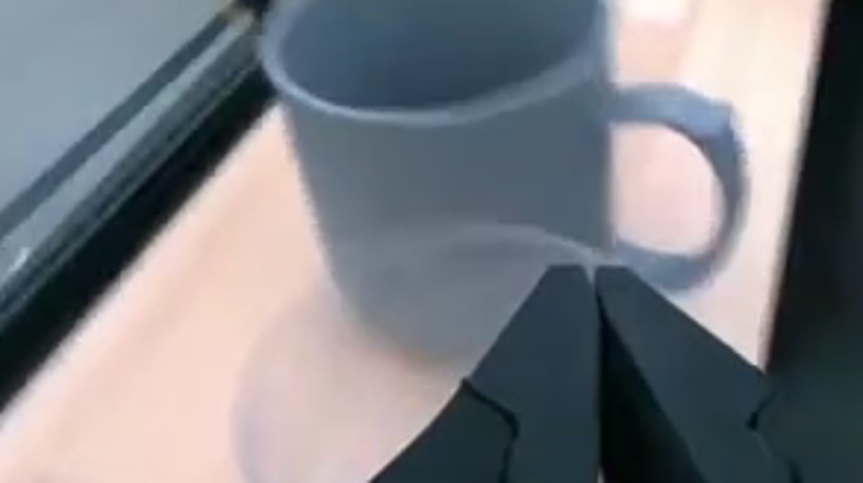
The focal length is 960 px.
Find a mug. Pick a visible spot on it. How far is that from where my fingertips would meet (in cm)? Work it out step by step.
Where the fingertips would meet: at (593, 317), depth: about 11.0 cm
Mug: at (434, 42), depth: about 26.7 cm
Ahead = object depth - fingertip depth = 26.7 - 11.0 = 15.7 cm
Right of the fingertips: about -3.0 cm
Down from the fingertips: about -4.9 cm
Total distance = sqrt(ahead^2 + right^2 + down^2) = sqrt(15.7^2 + (-3.0)^2 + (-4.9)^2) = 16.7 cm
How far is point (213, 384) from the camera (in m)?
0.27
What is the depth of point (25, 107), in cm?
221.9
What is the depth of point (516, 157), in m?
0.21
